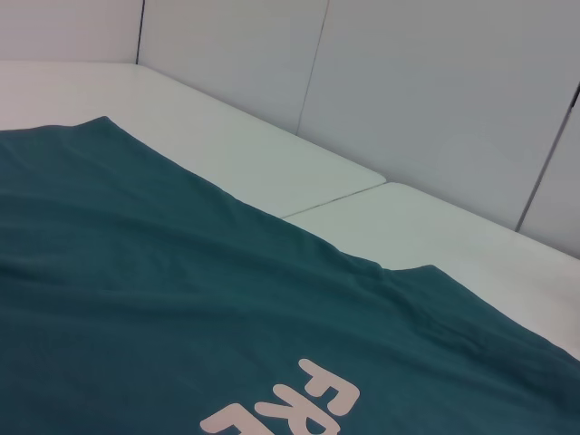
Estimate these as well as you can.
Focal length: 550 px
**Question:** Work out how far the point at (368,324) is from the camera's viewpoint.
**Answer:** 44.5 centimeters

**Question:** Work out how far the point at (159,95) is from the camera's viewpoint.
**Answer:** 92.3 centimeters

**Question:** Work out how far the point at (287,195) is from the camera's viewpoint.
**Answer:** 67.0 centimeters

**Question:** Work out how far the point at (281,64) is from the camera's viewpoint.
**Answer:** 91.3 centimeters

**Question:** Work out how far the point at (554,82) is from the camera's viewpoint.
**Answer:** 70.7 centimeters

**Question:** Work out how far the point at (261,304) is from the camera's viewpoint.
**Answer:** 43.0 centimeters

